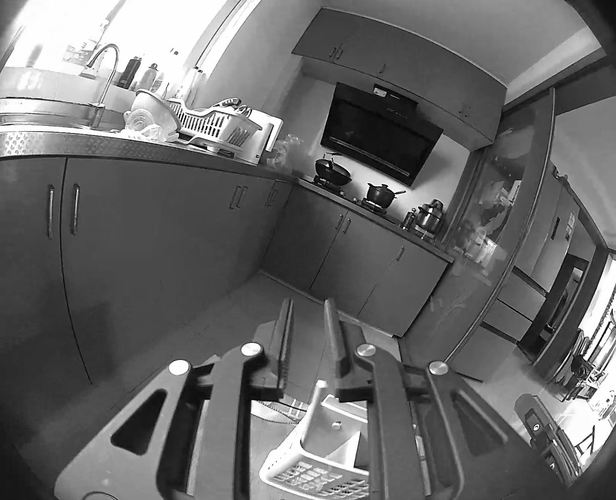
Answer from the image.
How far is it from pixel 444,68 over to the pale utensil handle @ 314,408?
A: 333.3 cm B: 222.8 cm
B
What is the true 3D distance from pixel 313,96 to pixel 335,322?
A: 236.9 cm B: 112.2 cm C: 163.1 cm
A
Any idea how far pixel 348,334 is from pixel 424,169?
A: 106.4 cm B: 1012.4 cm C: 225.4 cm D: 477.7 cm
C
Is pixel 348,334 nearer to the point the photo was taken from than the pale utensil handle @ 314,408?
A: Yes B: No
A
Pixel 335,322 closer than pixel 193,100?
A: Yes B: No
A
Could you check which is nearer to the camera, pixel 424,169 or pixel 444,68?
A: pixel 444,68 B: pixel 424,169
A
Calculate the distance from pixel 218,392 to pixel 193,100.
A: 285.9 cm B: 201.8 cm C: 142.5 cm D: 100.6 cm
C
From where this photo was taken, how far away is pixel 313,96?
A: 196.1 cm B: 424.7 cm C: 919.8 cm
A
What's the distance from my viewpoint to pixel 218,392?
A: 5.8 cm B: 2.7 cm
A
